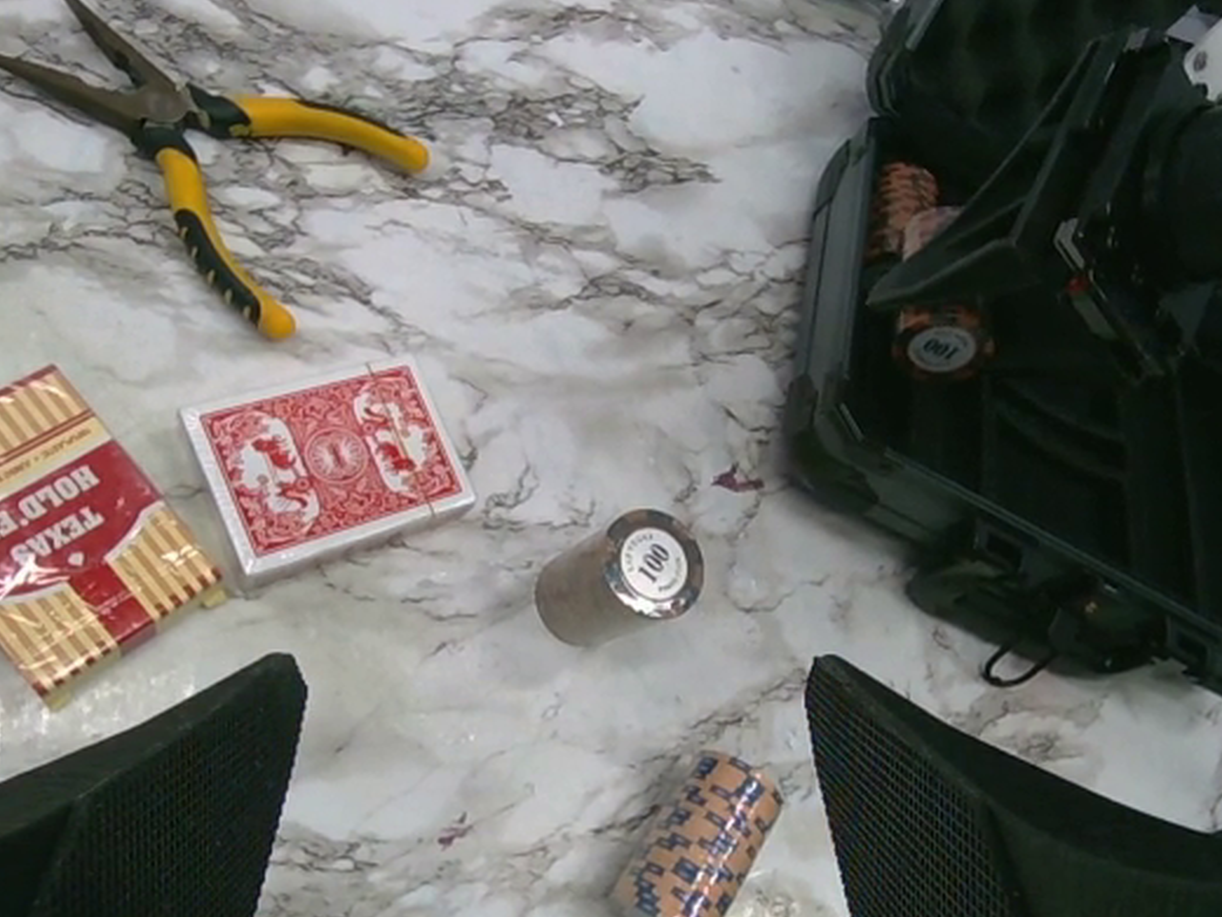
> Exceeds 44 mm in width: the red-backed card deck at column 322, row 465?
Yes.
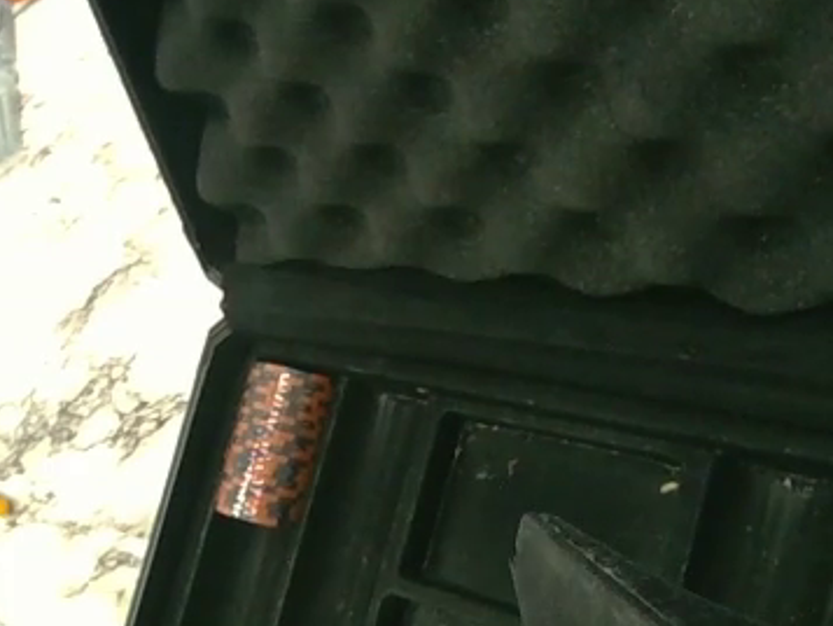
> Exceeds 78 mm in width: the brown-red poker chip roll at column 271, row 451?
No.
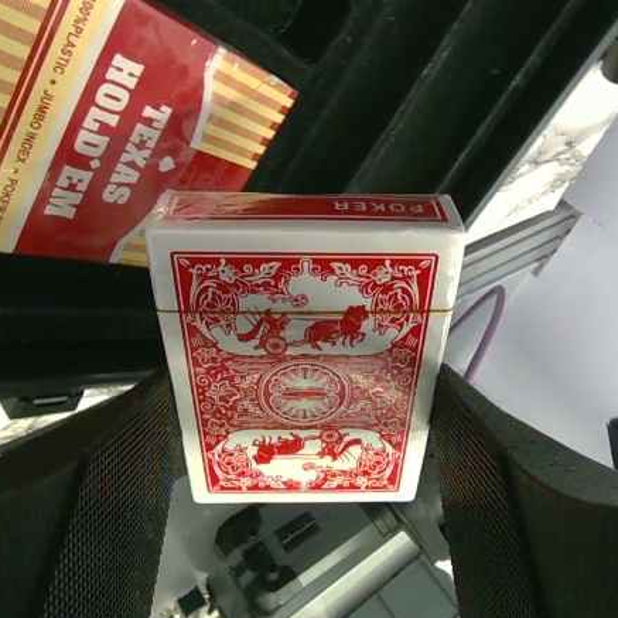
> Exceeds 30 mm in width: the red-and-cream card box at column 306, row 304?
Yes.
